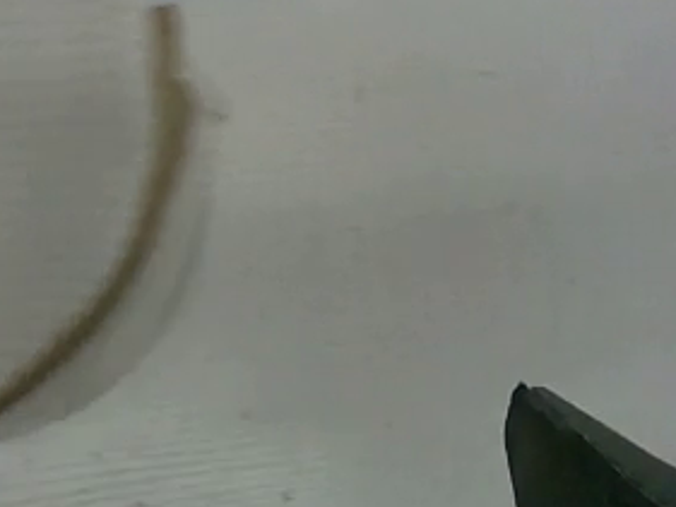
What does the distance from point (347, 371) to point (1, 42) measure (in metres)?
0.180

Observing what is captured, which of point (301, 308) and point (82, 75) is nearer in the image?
point (82, 75)

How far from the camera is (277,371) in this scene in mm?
364

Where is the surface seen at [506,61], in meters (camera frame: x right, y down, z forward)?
(0.074, -0.085, 0.418)

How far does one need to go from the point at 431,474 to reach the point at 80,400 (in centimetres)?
14.8

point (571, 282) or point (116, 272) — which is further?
point (571, 282)

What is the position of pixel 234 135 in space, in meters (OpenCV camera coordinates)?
(-0.040, -0.046, 0.362)

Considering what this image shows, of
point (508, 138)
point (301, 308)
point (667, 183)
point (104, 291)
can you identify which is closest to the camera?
point (104, 291)

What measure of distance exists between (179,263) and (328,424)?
8.7 cm

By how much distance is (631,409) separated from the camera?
0.436 metres

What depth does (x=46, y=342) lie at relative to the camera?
0.328 m

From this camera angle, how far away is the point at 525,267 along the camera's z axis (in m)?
0.416

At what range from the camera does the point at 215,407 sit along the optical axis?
35.3 cm

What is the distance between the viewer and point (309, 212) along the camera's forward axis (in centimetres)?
37.4

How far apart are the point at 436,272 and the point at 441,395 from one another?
5.1cm

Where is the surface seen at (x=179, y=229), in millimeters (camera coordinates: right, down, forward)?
(-60, -9, 351)

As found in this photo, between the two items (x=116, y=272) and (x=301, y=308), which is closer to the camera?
(x=116, y=272)

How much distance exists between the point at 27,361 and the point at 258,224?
10.0 cm

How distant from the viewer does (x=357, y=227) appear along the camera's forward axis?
383 mm

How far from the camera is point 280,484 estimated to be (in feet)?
1.187

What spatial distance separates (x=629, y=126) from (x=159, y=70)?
225 millimetres

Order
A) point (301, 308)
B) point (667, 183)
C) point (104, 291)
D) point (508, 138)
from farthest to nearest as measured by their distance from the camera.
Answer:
1. point (667, 183)
2. point (508, 138)
3. point (301, 308)
4. point (104, 291)

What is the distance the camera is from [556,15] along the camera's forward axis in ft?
1.417
